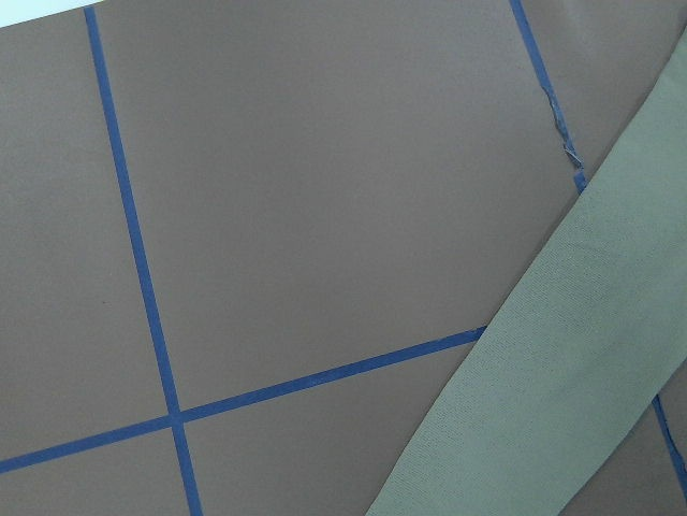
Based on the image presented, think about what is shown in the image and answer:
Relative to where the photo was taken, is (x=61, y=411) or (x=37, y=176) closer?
(x=61, y=411)

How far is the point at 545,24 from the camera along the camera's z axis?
1.571 feet

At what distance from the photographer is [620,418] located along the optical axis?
42.3 cm

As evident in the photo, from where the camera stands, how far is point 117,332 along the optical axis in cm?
43.6

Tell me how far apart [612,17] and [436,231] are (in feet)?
0.902

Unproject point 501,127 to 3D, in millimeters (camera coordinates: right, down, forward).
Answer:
(146, -124, 464)

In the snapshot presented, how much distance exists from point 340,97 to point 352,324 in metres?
0.211

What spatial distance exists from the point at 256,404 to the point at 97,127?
0.963ft

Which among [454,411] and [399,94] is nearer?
[454,411]

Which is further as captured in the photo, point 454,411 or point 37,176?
point 37,176

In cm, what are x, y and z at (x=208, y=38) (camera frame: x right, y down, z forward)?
(-12.9, -21.3, 47.7)

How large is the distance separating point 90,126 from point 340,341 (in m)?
0.305

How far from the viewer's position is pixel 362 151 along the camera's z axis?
0.461 m

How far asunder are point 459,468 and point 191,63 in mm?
437

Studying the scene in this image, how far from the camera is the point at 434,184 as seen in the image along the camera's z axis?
45.6 centimetres

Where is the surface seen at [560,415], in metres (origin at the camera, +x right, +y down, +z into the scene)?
(0.184, 0.131, 0.423)

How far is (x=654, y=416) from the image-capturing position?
424mm

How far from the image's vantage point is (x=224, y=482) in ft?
1.370

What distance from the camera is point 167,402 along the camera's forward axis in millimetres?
427

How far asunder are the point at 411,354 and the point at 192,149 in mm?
271

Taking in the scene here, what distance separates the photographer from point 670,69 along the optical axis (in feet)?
1.549
